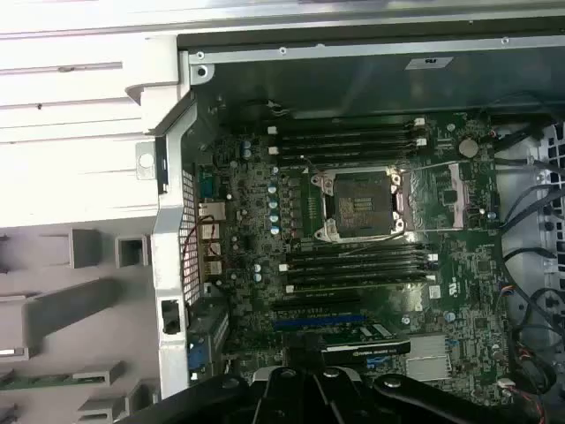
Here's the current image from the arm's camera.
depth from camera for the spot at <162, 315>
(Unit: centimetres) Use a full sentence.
The spot at <162, 315> sits 20.3 centimetres from the camera.
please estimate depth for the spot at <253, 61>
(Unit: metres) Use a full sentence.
Measured from the camera, the spot at <253, 61> is 0.212 metres away.
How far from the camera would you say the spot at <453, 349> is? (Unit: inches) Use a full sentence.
The distance between the lens and the spot at <453, 349> is 14.0 inches.
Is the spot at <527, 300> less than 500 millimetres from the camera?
yes
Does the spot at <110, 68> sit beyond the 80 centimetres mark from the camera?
no
